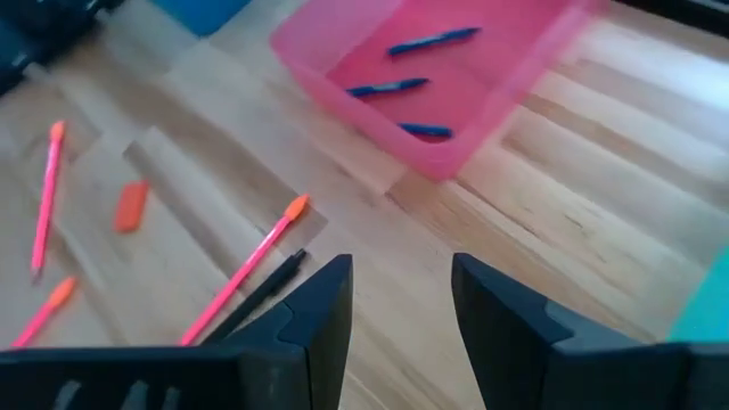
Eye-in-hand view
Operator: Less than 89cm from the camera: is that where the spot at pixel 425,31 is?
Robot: yep
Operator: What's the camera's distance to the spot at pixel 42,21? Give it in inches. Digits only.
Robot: 17.4
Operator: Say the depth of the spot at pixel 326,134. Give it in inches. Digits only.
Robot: 13.3
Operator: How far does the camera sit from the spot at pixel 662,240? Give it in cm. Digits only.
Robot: 24.9
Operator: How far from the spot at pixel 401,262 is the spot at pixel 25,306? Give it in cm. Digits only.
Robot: 33.3
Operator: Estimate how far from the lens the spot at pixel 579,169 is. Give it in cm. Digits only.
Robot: 28.0
